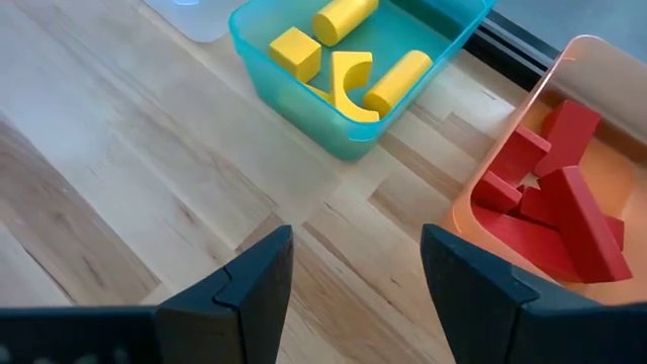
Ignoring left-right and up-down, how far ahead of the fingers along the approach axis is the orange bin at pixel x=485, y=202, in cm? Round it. 12 cm.
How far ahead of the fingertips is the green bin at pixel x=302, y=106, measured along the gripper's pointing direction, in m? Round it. 0.13 m.
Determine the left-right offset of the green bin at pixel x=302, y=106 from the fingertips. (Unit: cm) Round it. 3 cm to the left.
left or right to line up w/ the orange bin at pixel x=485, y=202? Right.
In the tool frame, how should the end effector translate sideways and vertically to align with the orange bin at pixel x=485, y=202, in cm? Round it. 10 cm to the right and 4 cm down.
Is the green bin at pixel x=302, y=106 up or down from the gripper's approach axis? Up.
